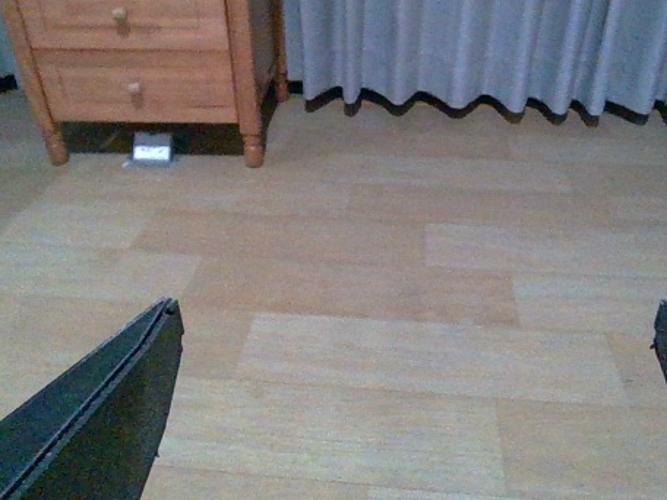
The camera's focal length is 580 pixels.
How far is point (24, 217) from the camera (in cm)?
110.6
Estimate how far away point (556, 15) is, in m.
1.304
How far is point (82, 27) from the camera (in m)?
1.042
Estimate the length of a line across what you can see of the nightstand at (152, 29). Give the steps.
Real span ≈ 54.6 cm
Edges: (9, 34), (283, 26)
Span in pixels = sqrt((283 - 9)^2 + (34 - 26)^2) = 274 px
